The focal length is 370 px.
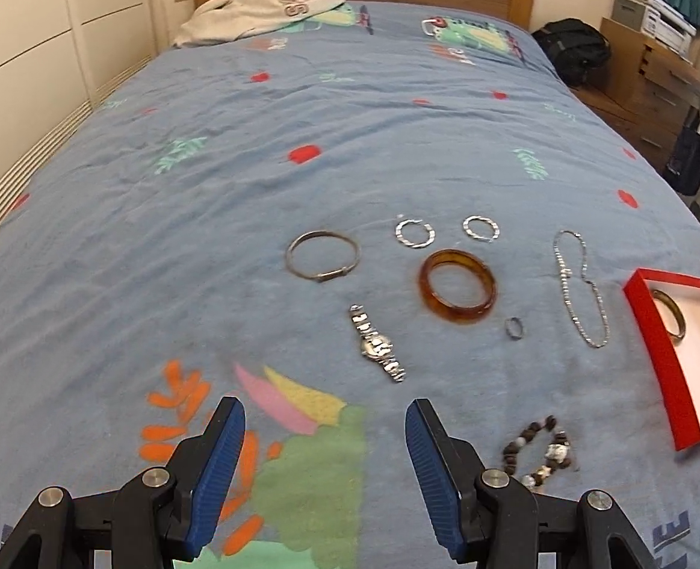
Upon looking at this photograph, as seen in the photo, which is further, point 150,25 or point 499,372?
point 150,25

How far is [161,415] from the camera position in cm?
24.3

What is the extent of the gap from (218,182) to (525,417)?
1.354 ft

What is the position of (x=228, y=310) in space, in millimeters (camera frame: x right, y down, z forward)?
(-103, 22, 304)

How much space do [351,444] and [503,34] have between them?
4.865 feet

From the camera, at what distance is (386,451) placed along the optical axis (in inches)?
9.43

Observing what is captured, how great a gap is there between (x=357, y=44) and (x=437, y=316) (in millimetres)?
960

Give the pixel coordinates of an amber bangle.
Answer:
(457,289)

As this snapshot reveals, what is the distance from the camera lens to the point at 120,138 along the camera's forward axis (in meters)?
0.531

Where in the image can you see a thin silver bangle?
(321, 256)

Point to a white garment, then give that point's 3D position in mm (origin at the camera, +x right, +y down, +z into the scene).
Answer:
[257, 12], at (-300, -962, 1013)

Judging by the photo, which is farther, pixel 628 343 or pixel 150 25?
pixel 150 25

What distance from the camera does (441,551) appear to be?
0.194 metres

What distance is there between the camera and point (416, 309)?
0.319 metres

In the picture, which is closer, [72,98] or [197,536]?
[197,536]

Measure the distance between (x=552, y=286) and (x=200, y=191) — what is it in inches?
16.13

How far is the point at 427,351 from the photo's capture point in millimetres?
293

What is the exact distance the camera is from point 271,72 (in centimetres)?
72.7

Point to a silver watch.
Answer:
[378, 350]

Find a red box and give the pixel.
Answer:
(645, 331)

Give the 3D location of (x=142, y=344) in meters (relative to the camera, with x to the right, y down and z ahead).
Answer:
(-0.177, 0.050, 0.279)

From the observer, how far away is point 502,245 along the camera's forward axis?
1.226 feet

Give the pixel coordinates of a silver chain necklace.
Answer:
[580,289]
